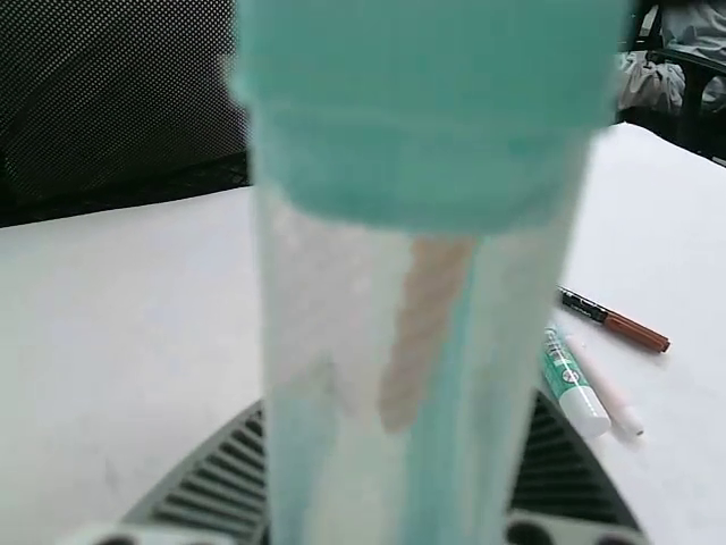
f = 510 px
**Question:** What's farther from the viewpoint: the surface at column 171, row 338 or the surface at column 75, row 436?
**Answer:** The surface at column 171, row 338

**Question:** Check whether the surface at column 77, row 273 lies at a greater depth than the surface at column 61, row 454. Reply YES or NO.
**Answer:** YES

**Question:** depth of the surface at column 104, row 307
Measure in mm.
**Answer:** 319mm

